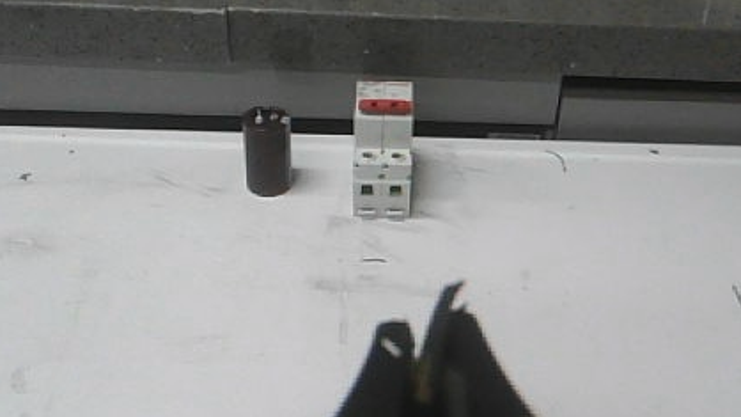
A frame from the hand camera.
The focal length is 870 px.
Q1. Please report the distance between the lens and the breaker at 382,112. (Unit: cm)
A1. The camera is 51.5 centimeters from the breaker at 382,112.

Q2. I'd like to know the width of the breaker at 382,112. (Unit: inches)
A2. Maybe 1.3 inches.

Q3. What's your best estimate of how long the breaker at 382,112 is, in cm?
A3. close to 8.3 centimeters

